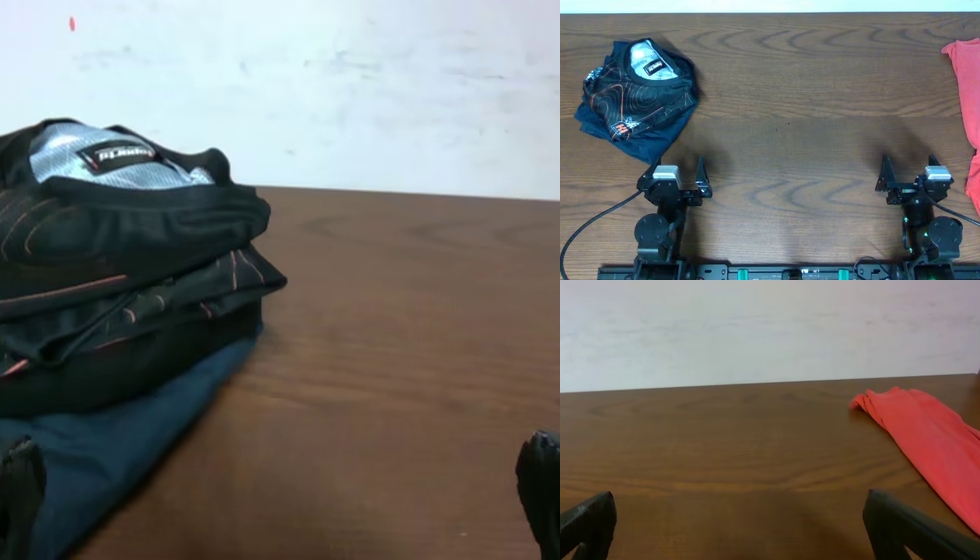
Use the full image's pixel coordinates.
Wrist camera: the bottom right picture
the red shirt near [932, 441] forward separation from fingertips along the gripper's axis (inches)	10
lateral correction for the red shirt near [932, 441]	right
